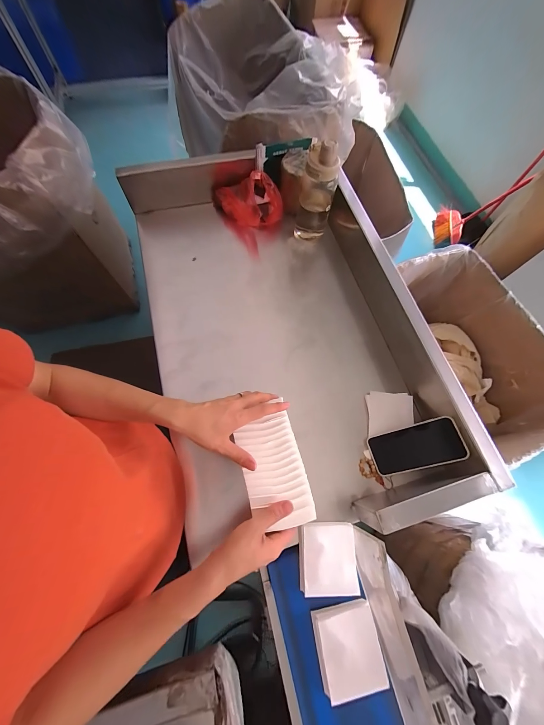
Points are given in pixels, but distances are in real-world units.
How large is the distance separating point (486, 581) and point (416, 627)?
0.822 feet

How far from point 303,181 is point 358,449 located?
628 mm

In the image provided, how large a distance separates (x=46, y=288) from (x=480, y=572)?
1.69 metres

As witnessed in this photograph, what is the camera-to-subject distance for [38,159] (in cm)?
87.5

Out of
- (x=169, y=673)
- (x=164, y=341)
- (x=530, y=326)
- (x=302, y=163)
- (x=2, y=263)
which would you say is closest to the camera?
(x=169, y=673)

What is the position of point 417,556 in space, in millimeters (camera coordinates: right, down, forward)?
(460, 614, 834)

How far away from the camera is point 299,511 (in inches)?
15.58

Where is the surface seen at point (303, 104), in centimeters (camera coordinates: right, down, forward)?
(8.7, -70.2, 71.7)

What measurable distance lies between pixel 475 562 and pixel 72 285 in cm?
164.9

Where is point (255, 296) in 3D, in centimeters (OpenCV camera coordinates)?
(-4.1, -16.3, 65.1)

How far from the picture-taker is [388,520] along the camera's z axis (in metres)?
0.39

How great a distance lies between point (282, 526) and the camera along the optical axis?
0.39 metres

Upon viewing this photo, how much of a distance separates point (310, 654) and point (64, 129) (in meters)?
1.64

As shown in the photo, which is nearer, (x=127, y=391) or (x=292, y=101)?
(x=127, y=391)

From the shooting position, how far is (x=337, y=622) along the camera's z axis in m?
0.40

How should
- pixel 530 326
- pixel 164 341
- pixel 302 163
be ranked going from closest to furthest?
pixel 164 341 → pixel 302 163 → pixel 530 326

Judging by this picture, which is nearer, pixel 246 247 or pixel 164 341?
pixel 164 341

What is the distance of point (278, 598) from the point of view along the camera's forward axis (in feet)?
1.40

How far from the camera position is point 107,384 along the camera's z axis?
40.1 centimetres

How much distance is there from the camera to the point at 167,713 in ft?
1.04

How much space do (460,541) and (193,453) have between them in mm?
837

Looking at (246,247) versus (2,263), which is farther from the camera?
(2,263)

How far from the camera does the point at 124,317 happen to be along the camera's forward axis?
157.5 cm
